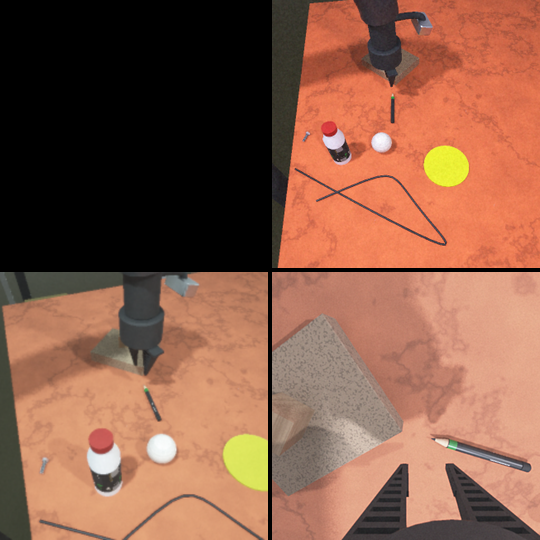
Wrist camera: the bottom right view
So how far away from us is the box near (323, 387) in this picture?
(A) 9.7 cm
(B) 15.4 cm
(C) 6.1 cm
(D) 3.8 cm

(B) 15.4 cm

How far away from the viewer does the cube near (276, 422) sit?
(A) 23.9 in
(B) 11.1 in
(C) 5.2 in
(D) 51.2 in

(C) 5.2 in

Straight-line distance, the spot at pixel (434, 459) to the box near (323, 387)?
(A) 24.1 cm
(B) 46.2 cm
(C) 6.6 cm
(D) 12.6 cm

(D) 12.6 cm

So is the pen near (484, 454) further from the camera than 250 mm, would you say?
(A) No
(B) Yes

(A) No

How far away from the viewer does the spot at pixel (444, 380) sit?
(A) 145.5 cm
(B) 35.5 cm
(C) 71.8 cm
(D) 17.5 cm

(D) 17.5 cm

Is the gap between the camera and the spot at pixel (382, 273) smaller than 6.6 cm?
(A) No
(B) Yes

(A) No

